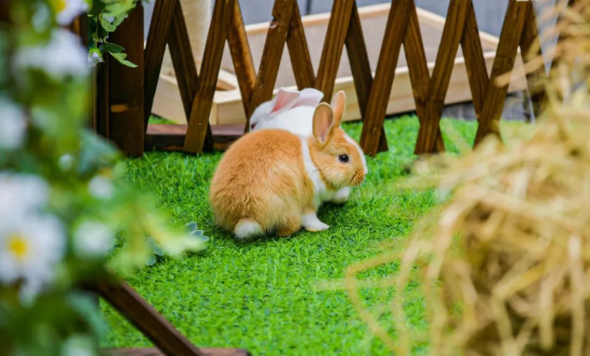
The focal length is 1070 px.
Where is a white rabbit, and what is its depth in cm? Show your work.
Pixel: (296, 122)
Edge pixels: (276, 95), (349, 195)
Apparent span = sqrt((349 - 276)^2 + (195 - 95)^2) = 124 px
Physical span ≈ 18.8 cm
Distance = focal length * physical span / apparent span = 1070 * 18.8 / 124 = 162.2 cm
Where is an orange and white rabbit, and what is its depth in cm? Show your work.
Pixel: (285, 176)
Edge pixels: (215, 216), (351, 139)
Apparent span = sqrt((351 - 215)^2 + (216 - 139)^2) = 156 px
Physical span ≈ 21.5 cm
Distance = focal length * physical span / apparent span = 1070 * 21.5 / 156 = 147.5 cm
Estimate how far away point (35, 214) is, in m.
0.890
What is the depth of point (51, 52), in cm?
91.0
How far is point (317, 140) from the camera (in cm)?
149.8
